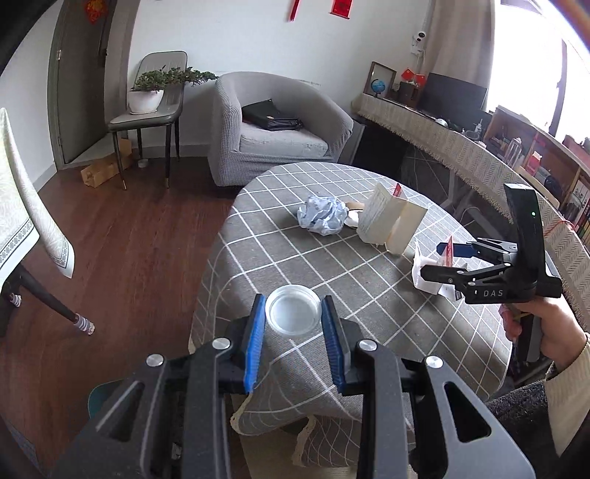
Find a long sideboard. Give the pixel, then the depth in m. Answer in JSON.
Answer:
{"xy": [461, 147], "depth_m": 0.750}

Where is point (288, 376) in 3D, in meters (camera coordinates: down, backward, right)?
(0.096, -0.145, -0.004)

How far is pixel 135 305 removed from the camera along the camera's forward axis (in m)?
0.625

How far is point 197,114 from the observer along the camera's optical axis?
1.267m

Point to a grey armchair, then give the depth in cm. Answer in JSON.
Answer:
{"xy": [280, 125], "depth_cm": 111.1}

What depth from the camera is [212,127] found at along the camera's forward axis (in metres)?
0.994

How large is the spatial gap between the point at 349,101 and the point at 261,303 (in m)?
1.835

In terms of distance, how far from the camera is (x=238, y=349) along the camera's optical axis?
7.6 cm

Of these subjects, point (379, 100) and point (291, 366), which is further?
point (379, 100)

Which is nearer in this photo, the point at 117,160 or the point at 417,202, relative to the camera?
the point at 417,202

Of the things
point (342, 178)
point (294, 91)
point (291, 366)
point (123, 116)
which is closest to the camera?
point (291, 366)

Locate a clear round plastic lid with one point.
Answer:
[293, 313]

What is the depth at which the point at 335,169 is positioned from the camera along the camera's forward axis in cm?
43.7

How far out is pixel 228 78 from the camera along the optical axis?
38.43 inches

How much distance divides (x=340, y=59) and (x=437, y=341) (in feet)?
5.843

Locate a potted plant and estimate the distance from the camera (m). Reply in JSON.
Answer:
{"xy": [148, 92], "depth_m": 0.822}

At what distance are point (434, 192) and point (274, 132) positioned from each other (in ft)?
3.825

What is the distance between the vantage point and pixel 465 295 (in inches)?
6.19

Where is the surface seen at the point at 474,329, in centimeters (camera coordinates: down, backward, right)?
(10.6, -19.9, 22.6)

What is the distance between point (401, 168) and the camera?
1663 millimetres

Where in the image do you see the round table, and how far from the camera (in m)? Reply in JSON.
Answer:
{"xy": [295, 258], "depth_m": 0.229}

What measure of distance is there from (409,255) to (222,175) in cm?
96.0
